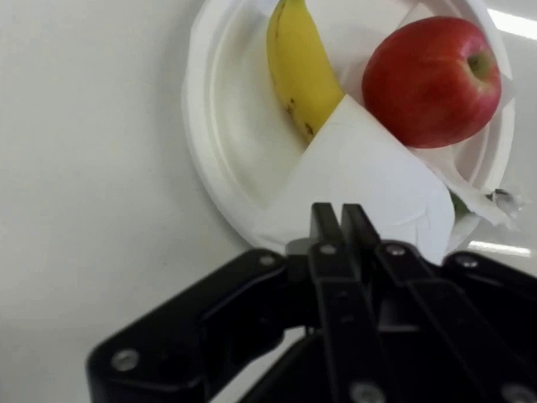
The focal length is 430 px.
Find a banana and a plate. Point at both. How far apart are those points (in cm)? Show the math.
Banana: at (302, 63), depth ≈ 24.7 cm
Plate: at (245, 128), depth ≈ 27.1 cm
Difference across the image ≈ 4.8 cm
Depth difference = 27.1 - 24.7 = 2.4 cm
Distance = √(difference across the image² + depth difference²) = √(4.8² + 2.4²) = 5.4 cm
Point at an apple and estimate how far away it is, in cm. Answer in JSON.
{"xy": [427, 82], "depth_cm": 22.6}
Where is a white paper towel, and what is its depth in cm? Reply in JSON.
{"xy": [375, 175], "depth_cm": 21.3}
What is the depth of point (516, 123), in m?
0.31
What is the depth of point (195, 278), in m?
0.27
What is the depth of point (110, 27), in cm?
25.3
